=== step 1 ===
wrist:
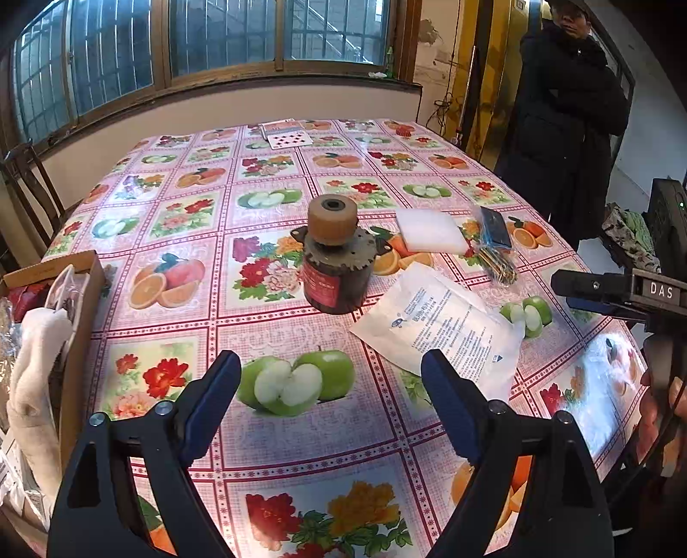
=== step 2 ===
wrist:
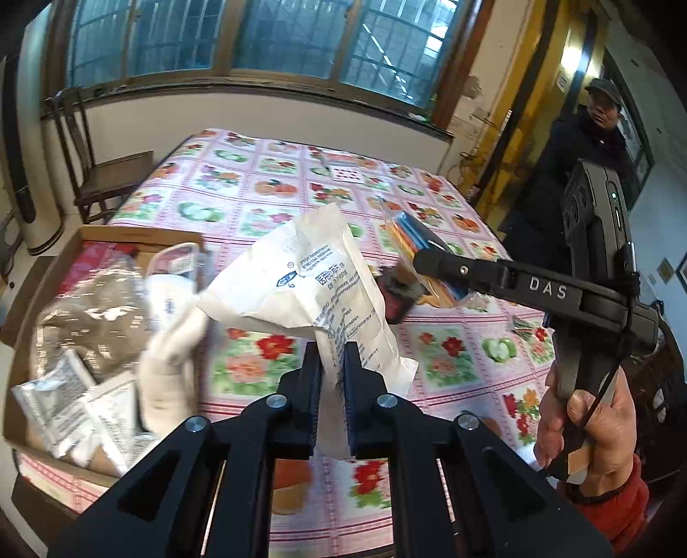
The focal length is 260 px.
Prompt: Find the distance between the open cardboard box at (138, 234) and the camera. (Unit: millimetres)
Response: 270 millimetres.

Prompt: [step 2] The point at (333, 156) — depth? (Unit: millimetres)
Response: 672 millimetres.

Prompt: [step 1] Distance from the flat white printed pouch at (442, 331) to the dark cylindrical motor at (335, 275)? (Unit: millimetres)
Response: 107 millimetres.

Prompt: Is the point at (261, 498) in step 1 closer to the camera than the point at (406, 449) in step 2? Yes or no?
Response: No.

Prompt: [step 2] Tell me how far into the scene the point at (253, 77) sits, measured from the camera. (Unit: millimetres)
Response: 1089 millimetres.

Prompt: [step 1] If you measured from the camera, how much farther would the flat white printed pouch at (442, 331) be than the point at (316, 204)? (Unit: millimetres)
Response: 42 millimetres.

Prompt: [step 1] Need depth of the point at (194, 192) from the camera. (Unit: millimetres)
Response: 360 millimetres.

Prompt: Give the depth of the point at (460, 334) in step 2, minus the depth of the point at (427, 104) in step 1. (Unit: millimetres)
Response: -865 millimetres.

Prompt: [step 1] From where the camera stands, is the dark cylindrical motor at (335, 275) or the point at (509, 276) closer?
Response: The dark cylindrical motor at (335, 275).

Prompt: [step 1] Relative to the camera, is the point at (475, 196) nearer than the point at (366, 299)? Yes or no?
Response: No.

